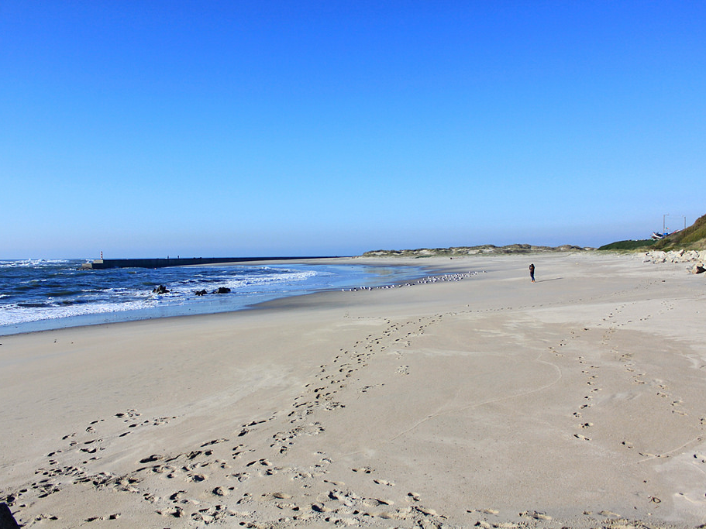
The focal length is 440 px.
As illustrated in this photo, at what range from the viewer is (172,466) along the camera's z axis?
4.21m

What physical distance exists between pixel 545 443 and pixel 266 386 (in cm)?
401

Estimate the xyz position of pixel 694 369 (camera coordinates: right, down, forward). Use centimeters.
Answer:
(491, 152, 619)

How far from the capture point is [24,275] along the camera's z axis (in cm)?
4697

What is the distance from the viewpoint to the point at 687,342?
7.72 m

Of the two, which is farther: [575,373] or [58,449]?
[575,373]

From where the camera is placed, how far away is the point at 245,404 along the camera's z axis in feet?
19.4

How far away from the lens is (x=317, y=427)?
493cm

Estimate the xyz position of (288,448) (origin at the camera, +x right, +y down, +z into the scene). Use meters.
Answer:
(-0.65, 1.86, 4.45)

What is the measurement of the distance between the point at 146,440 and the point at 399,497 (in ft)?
9.92

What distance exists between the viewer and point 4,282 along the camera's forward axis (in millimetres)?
35811

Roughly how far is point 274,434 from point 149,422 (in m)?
1.77

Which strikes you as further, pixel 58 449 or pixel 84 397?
pixel 84 397

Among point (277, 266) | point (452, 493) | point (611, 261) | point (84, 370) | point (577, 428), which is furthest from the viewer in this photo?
point (277, 266)

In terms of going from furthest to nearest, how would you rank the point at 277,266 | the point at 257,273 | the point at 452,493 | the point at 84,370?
the point at 277,266
the point at 257,273
the point at 84,370
the point at 452,493

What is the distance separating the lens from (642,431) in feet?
14.3

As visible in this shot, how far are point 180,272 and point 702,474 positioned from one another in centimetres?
6051

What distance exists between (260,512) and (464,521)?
1.51 metres

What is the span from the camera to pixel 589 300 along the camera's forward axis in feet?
48.3

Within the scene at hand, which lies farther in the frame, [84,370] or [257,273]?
[257,273]

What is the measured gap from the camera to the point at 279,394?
6.25m

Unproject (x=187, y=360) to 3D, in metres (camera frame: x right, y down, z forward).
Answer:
(-3.19, 1.86, 8.55)

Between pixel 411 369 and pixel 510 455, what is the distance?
10.2 feet
